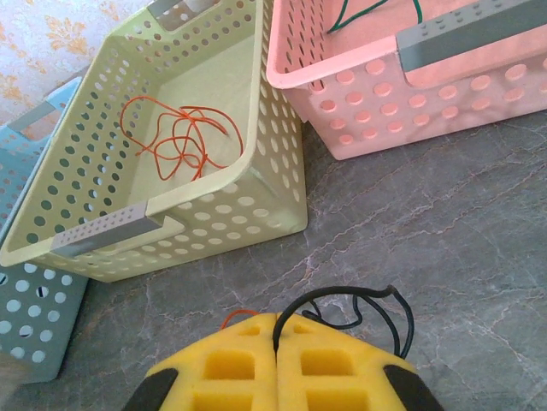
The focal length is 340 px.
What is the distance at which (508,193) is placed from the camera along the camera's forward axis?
16.8cm

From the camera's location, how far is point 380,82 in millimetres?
163

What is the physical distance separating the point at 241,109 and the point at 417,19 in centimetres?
16.3

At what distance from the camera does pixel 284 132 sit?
0.696 ft

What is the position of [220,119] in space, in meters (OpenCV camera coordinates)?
(-0.055, -0.081, 0.325)

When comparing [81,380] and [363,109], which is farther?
[81,380]

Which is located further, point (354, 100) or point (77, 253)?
point (77, 253)

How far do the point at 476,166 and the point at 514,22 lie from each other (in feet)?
0.256

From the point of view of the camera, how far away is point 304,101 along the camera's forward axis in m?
0.179

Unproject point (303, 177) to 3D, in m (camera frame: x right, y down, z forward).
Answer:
(0.018, -0.017, 0.230)

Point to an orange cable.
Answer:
(175, 133)

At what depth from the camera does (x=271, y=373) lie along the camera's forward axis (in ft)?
0.205

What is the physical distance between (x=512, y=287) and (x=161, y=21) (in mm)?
399

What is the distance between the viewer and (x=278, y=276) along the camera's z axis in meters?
0.209

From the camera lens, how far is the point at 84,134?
313 millimetres

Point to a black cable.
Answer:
(346, 288)

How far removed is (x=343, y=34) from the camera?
0.294 metres

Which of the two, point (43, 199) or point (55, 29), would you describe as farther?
point (55, 29)

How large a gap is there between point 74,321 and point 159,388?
27.7cm
